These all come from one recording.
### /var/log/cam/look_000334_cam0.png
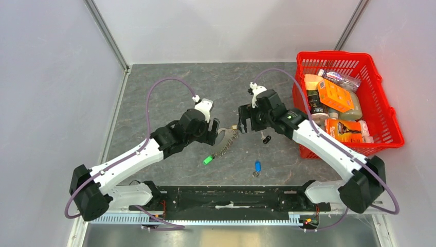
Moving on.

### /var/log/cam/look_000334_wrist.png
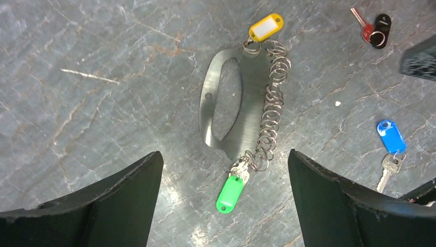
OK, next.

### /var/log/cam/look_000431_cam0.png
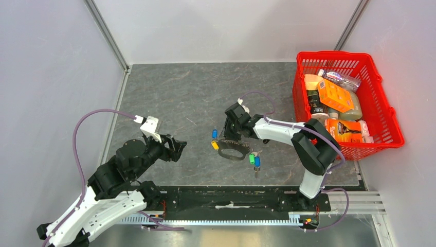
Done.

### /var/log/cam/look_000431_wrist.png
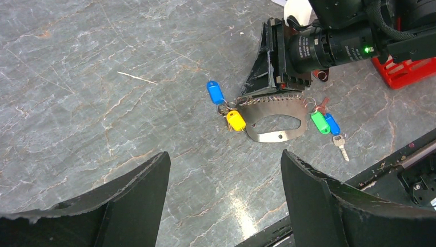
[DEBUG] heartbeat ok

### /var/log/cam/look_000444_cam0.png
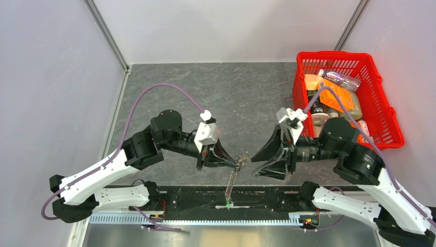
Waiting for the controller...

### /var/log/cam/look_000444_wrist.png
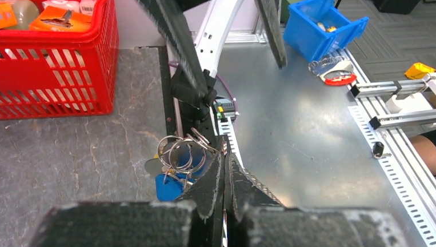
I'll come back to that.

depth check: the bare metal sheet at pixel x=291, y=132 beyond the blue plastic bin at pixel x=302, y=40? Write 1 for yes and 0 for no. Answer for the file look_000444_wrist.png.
0

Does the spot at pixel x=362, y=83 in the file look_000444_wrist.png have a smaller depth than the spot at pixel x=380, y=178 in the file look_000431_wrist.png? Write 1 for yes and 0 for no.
0

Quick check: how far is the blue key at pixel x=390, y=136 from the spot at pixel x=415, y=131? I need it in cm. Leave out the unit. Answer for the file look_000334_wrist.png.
4.2

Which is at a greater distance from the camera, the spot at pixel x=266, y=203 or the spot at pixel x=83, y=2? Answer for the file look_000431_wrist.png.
spot at pixel x=83, y=2

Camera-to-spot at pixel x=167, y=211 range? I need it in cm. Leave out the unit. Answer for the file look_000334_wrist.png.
30.0

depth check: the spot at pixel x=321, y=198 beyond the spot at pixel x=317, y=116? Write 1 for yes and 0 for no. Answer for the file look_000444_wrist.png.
0

